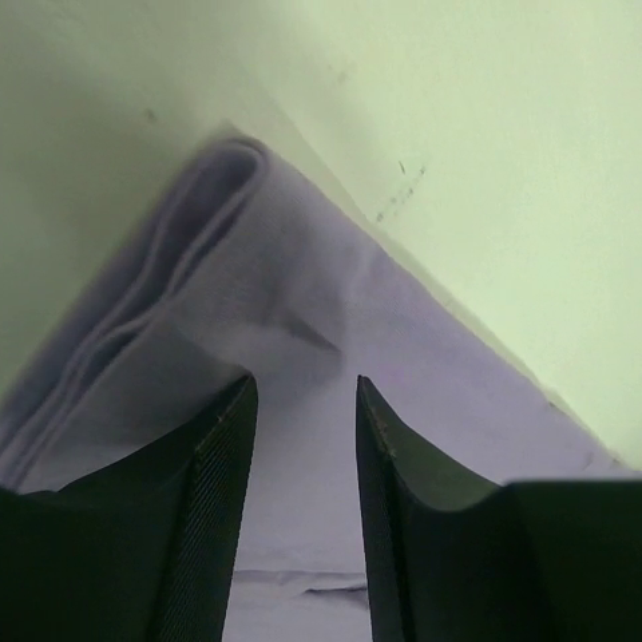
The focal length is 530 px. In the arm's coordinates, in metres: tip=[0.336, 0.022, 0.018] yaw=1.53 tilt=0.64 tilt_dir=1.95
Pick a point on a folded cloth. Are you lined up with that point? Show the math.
Folded cloth: at (297, 288)
Spot straight below the gripper: (284, 364)
Error right in the picture ≈ 0.005 m
Error up in the picture ≈ 0.025 m
Picture right, in the arm's axes = (cos(yaw), sin(yaw)) = (cos(1.53), sin(1.53)) = (0.041, 0.999)
Picture up, in the arm's axes = (-sin(yaw), cos(yaw)) = (-0.999, 0.041)
Move = error right × picture right + error up × picture up = 0.005 × (0.041, 0.999) + 0.025 × (-0.999, 0.041) = (-0.025, 0.006) m
Goal = tip + move = (0.336, 0.022) + (-0.025, 0.006) = (0.311, 0.028) m
Distance to move = √((-0.025)² + 0.006²) = 0.026 m
Lined up (within 0.02 m)? 0.026 ≥ 0.02, so no
